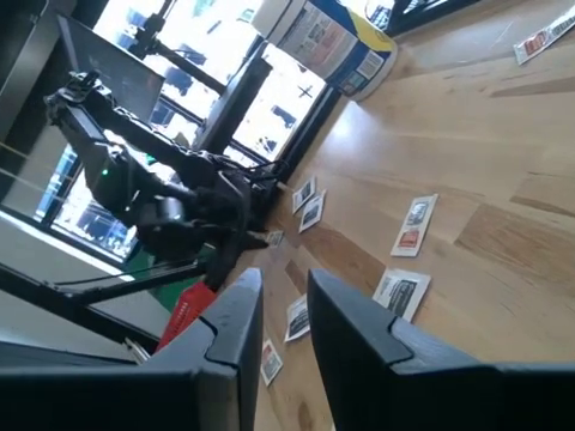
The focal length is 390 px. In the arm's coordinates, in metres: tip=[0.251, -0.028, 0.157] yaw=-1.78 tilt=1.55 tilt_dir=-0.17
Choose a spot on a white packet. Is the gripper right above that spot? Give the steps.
White packet: at (404, 285)
Where the gripper would land: right of the image
Gap right in the image ~ -0.038 m
Gap up in the image ~ 0.178 m
Image right, in the arm's axes = (cos(yaw), sin(yaw)) = (cos(-1.78), sin(-1.78)) = (-0.208, -0.978)
Image up, in the arm's axes = (-sin(yaw), cos(yaw)) = (0.978, -0.208)
Move = gap right * image right + gap up * image up = -0.038 * (-0.208, -0.978) + 0.178 * (0.978, -0.208) = (0.182, 0.000) m
Goal = tip + move = (0.251, -0.028) + (0.182, 0.000) = (0.433, -0.028) m
Length of the move = sqrt(0.182**2 + 0.000**2) = 0.182 m
Lined up (within 0.02 m)? 0.182 >= 0.02, so no
